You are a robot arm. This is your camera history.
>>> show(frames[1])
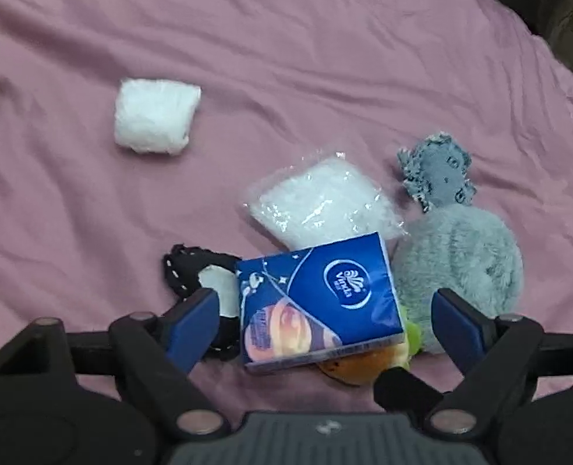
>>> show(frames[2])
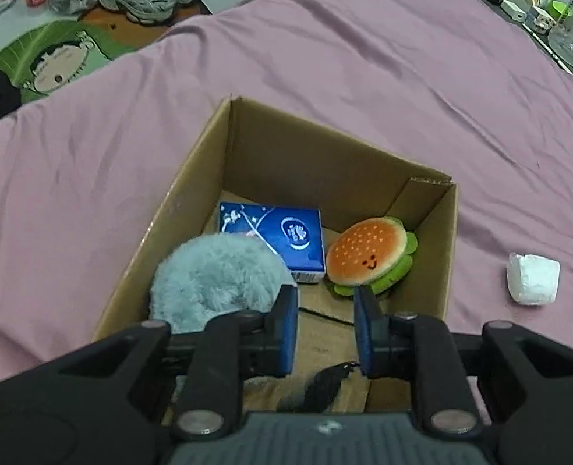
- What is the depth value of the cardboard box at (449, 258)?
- Close to 8.7 inches.
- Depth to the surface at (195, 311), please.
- Somewhere near 8.0 inches.
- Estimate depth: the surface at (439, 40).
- Estimated at 19.1 inches.
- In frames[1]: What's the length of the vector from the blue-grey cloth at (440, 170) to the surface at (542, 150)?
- About 6.6 inches apart.
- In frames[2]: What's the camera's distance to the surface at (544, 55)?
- It's 21.3 inches away.
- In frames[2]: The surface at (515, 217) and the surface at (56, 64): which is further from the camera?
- The farther one is the surface at (56, 64).
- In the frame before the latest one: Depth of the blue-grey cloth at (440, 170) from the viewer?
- Roughly 10.8 inches from the viewpoint.
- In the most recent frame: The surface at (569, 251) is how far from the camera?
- 14.0 inches.
